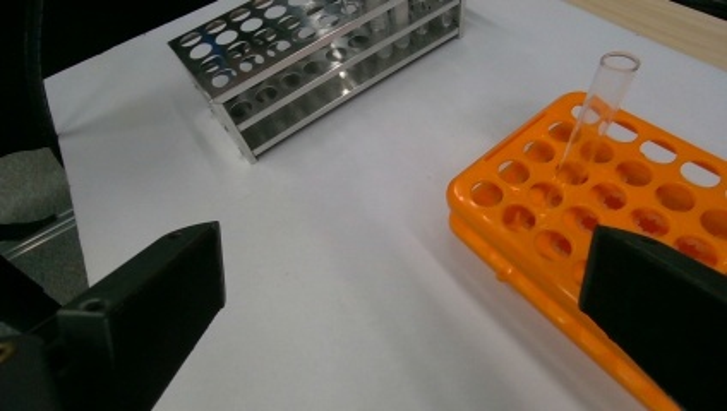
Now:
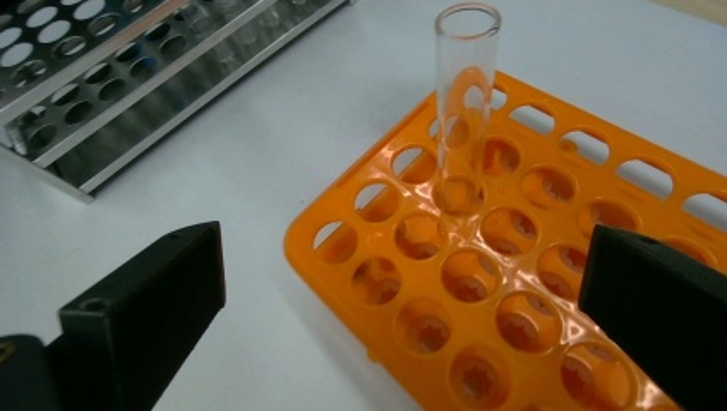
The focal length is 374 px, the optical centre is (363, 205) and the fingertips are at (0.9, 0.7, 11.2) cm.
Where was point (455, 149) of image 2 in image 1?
[573, 143]
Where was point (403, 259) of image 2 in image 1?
[536, 207]
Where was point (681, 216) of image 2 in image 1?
[724, 199]
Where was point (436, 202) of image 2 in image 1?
[556, 176]
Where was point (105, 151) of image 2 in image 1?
[271, 127]
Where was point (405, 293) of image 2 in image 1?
[538, 226]
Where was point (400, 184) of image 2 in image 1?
[529, 162]
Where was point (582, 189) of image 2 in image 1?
[658, 176]
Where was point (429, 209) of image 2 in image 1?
[552, 180]
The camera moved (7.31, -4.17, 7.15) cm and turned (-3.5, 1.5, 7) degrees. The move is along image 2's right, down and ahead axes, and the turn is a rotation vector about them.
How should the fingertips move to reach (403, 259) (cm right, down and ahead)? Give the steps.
In image 1: (536, 207)
Lens distortion: small
With the camera's turn undone = (536, 207) rotated by (3.5, -1.5, -7) degrees = (522, 164)
Shift in x = 522 − 403 = 119 px
Pixels from centre = 522 − 363 = 159 px
Depth = (focal length × move right − pixels from centre × move ahead) / shift = (374 × 7.31 − 159 × 7.15) / 119 = (2733.94 − 1136.85) / 119 = 1597.09 / 119 = 13.4 cm
Right of the camera = (x − centre x) × depth / focal length = (403 − 363) × 13.4 / 374 = 1.4 cm
Down from the camera = (y − centre y) × depth / focal length = (259 − 205) × 13.4 / 374 = 1.9 cm
Offset = (right, down, depth) − fingertips = (1.4, 1.9, 13.4) − (0.9, 0.7, 11.2) = (0.5, 1.2, 2.2) cm
Between the fingers? no
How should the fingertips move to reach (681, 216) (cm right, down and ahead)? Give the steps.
In image 1: (724, 199)
Lens distortion: small
With the camera's turn undone = (724, 199) rotated by (3.5, -1.5, -7) degrees = (703, 134)
Shift in y = 134 − 216 = -82 px
Pixels from centre = 134 − 205 = -71 px
Depth = (focal length × move down − pixels from centre × move ahead) / shift = (374 × (-4.17) − (-71) × 7.15) / (-82) = (-1559.58 − (-507.65)) / (-82) = -1051.93 / (-82) = 12.8 cm
Right of the camera = (x − centre x) × depth / focal length = (681 − 363) × 12.8 / 374 = 10.9 cm
Down from the camera = (y − centre y) × depth / focal length = (216 − 205) × 12.8 / 374 = 0.4 cm
Offset = (right, down, depth) − fingertips = (10.9, 0.4, 12.8) − (0.9, 0.7, 11.2) = (10.0, -0.3, 1.6) cm
Between the fingers? no
